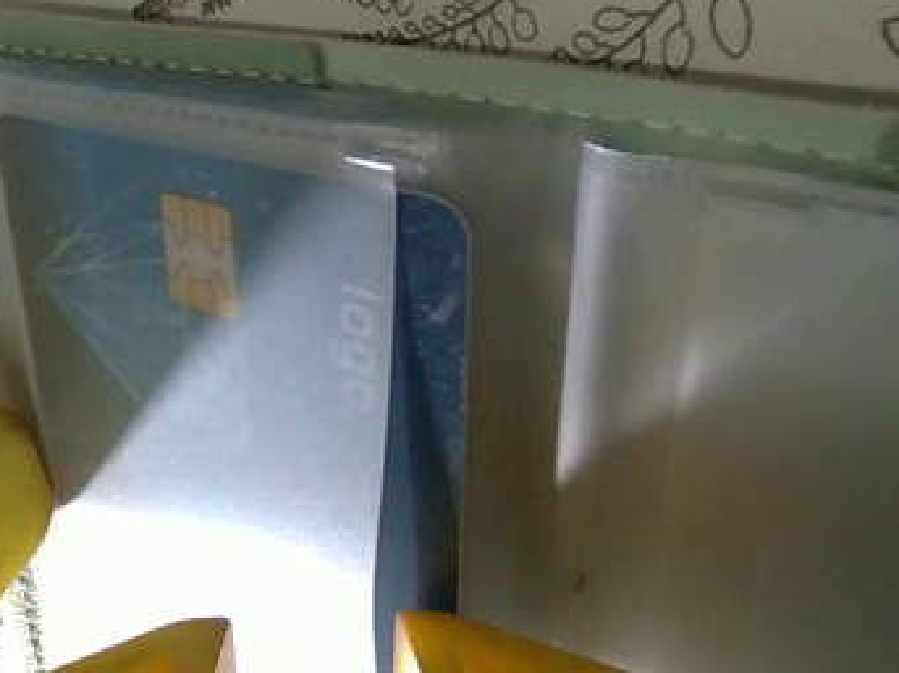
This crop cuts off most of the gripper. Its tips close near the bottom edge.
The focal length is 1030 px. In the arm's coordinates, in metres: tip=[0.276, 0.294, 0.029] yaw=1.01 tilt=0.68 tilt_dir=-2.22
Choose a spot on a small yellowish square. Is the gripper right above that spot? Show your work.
Small yellowish square: pixel (200, 255)
Where the gripper would land: (375, 608)
Offset right in the image ≈ -0.017 m
Offset up in the image ≈ 0.034 m
Image right, in the arm's axes = (cos(yaw), sin(yaw)) = (cos(1.01), sin(1.01)) = (0.532, 0.847)
Image up, in the arm's axes = (-sin(yaw), cos(yaw)) = (-0.847, 0.532)
Move = offset right * image right + offset up * image up = -0.017 * (0.532, 0.847) + 0.034 * (-0.847, 0.532) = (-0.038, 0.004) m
Target = tip + move = (0.276, 0.294) + (-0.038, 0.004) = (0.238, 0.298) m
Distance to move = sqrt((-0.038)^2 + 0.004^2) = 0.038 m
Lined up (within 0.02 m)? 0.038 >= 0.02, so no
